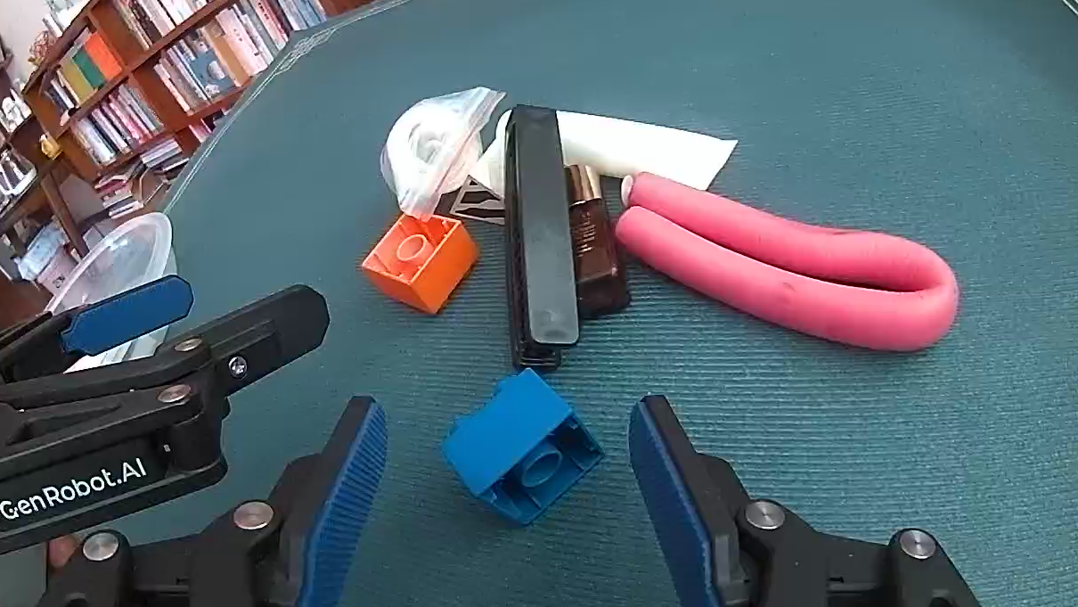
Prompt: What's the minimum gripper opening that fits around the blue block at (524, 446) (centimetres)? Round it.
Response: 3 centimetres

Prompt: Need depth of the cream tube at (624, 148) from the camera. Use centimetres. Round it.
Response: 20 centimetres

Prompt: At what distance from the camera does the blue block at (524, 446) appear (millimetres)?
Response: 125 millimetres

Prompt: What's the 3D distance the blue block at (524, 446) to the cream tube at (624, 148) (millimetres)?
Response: 121 millimetres

